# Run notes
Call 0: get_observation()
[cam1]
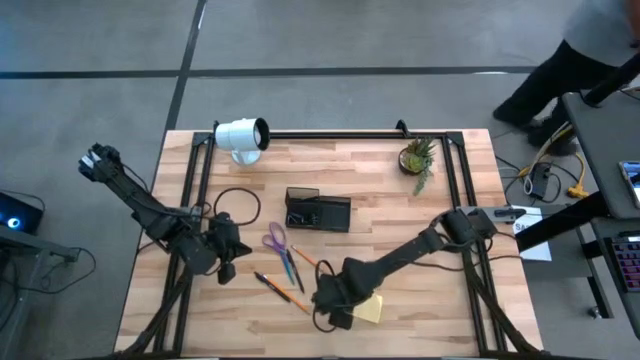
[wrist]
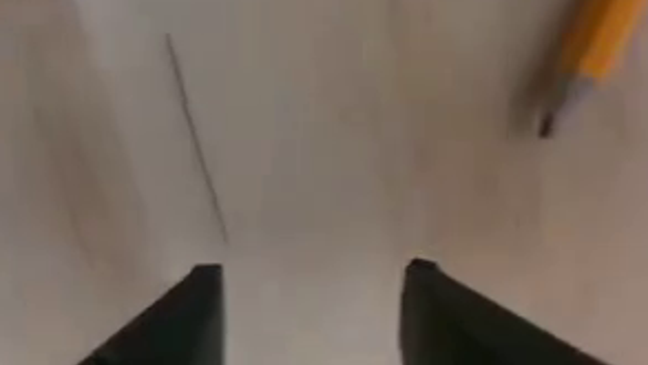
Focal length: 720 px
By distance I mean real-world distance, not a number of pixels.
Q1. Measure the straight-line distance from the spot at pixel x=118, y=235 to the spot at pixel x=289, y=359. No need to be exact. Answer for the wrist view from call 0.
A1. Around 0.04 m.

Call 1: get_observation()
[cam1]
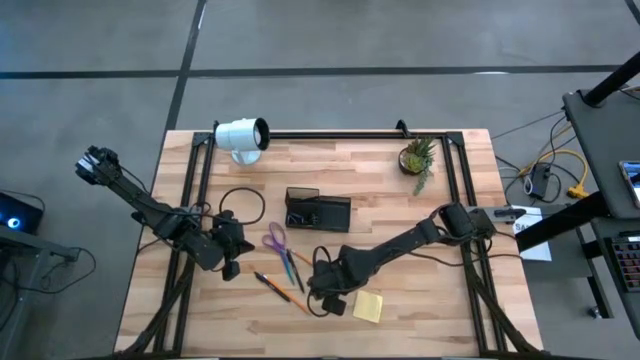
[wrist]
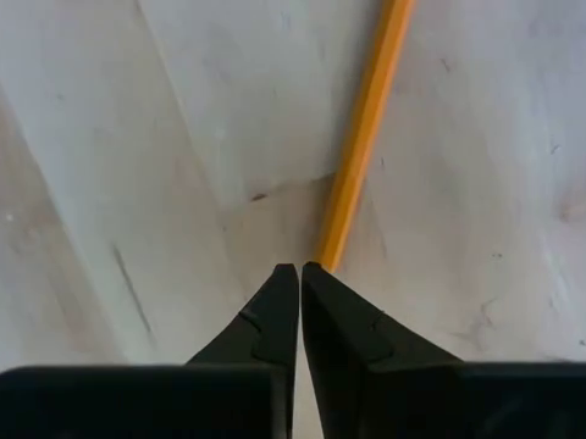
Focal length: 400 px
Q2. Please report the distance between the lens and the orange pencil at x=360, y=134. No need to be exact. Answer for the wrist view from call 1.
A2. Around 0.11 m.

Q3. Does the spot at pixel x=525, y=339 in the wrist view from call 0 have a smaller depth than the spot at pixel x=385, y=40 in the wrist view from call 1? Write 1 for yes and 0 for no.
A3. 1

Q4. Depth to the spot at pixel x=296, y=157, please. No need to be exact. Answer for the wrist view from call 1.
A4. Around 0.11 m.

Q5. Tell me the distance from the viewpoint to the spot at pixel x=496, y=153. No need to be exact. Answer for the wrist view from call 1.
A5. Around 0.12 m.

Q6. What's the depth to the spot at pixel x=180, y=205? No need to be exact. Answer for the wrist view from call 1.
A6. Around 0.12 m.

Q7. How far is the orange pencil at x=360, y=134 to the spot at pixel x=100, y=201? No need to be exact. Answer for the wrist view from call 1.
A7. Around 0.08 m.

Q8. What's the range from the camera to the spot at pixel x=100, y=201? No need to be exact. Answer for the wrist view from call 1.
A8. Around 0.11 m.

